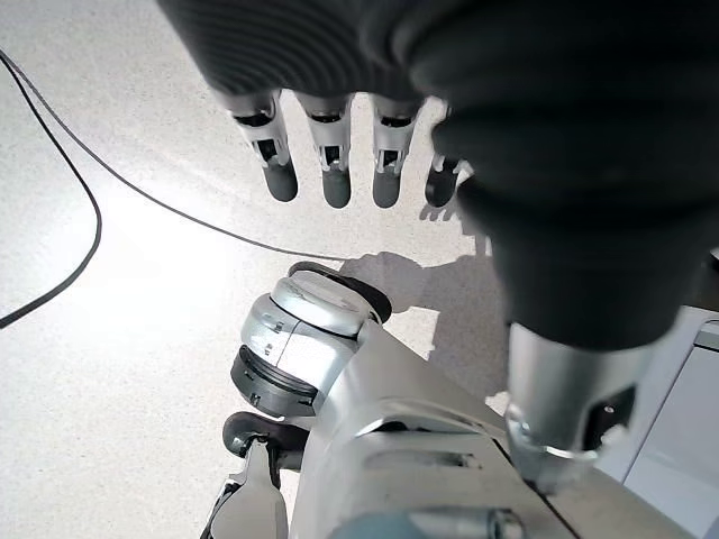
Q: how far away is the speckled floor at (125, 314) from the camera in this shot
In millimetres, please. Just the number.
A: 608
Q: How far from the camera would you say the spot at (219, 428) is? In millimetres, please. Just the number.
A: 640
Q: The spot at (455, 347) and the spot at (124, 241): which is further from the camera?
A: spot at (455, 347)
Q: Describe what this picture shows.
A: A view down from a robot's wrist shows a black and silver robotic hand above silver robot parts, with a pale speckled floor and dark cables below.
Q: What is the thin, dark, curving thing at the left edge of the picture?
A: It looks like a black cable lying on the floor.
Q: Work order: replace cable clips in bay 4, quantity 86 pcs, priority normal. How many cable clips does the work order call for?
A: 86 pcs
